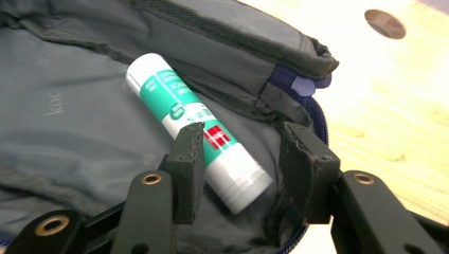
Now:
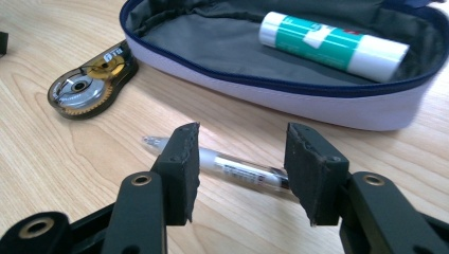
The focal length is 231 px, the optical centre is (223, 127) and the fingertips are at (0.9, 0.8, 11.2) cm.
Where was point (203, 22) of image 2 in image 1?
[38, 48]
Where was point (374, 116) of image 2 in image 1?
out of view
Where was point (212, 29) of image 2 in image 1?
[52, 62]
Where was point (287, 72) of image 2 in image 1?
[149, 159]
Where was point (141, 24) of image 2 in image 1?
out of view
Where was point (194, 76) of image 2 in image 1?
out of view
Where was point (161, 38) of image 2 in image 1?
out of view
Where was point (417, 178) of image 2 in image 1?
out of view
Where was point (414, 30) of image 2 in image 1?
[298, 118]
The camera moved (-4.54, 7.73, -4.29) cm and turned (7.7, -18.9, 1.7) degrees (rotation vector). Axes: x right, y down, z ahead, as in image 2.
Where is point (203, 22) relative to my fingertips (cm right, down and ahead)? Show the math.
Same point in image 1: (38, 48)
Lens distortion: small
Corrected for the turn = (38, 48) rotated by (-7.7, 18.9, -1.7) degrees = (142, 95)
Parallax in y = 95 - 22 = 73 px
Pixels from centre = 95 - 127 = -32 px
Depth = (focal length · move down - pixels from centre · move ahead) / parallax = (231 · 7.73 - (-32) · (-4.29)) / 73 = (1785.63 - 137.28) / 73 = 1648.35 / 73 = 22.6 cm
Right of the camera = (x - centre x) · depth / focal length = (203 - 223) · 22.6 / 231 = -2.0 cm
Down from the camera = (y - centre y) · depth / focal length = (22 - 127) · 22.6 / 231 = -10.3 cm
From the fingertips = (right, down, depth) - fingertips = (-2.0, -10.3, 22.6) - (0.9, 0.8, 11.2) = (-2.9, -11.1, 11.4) cm
Between the fingers? no
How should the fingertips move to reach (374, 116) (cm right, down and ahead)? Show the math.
Same point in image 1: out of view, so can't triangulate
Depth ≈ 12.6 cm
Right of the camera = (x - centre x) · depth / focal length = (374 - 223) · 12.6 / 231 = 8.2 cm
Down from the camera = (y - centre y) · depth / focal length = (116 - 127) · 12.6 / 231 = -0.6 cm
From the fingertips = (right, down, depth) - fingertips = (8.2, -0.6, 12.6) - (0.9, 0.8, 11.2) = (7.3, -1.4, 1.4) cm
Between the fingers? no
